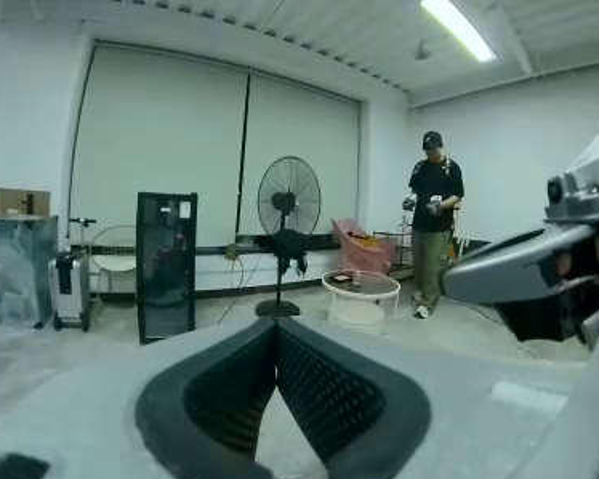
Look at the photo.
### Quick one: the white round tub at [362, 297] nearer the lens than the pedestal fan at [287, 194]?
yes

